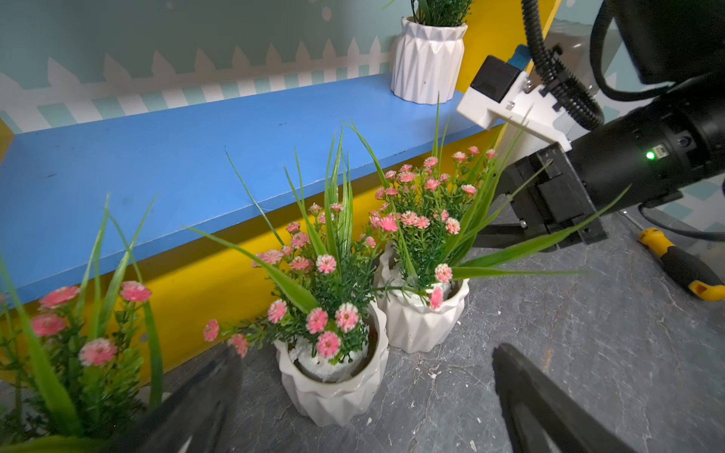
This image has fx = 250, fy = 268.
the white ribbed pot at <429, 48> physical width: 8.6cm
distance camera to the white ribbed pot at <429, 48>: 30.3cm
